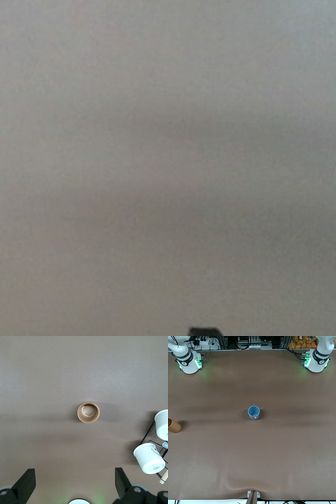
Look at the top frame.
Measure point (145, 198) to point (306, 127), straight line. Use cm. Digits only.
18.0
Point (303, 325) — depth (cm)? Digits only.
73.2
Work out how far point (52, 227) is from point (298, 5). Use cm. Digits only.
33.7
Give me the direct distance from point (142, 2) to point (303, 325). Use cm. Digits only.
39.2
